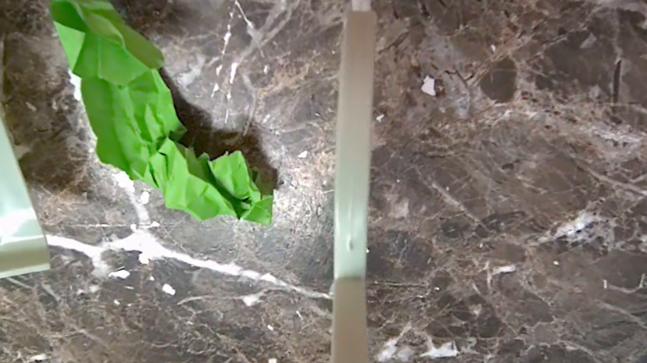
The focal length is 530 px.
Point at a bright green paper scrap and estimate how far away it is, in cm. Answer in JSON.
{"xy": [205, 186], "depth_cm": 22.5}
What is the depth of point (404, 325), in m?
0.275
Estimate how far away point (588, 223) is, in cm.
25.1
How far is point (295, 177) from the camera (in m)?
0.241
